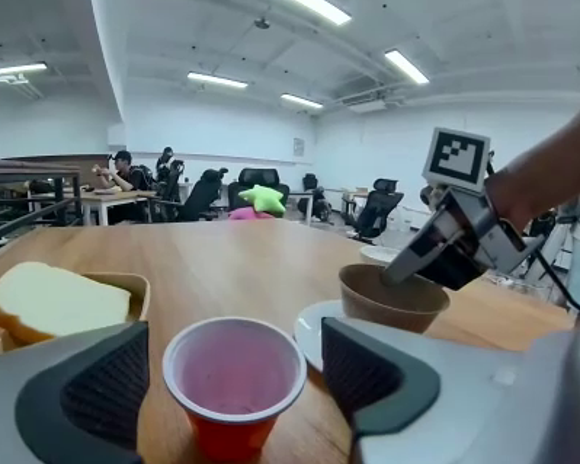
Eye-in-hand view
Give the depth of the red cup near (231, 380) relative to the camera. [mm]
136 mm.
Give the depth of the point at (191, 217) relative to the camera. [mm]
1929 mm.
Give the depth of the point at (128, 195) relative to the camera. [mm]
1744 mm.
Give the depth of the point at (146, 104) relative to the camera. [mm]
4005 mm.
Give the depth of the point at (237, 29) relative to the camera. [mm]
2870 mm.
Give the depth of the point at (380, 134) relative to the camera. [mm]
5372 mm.
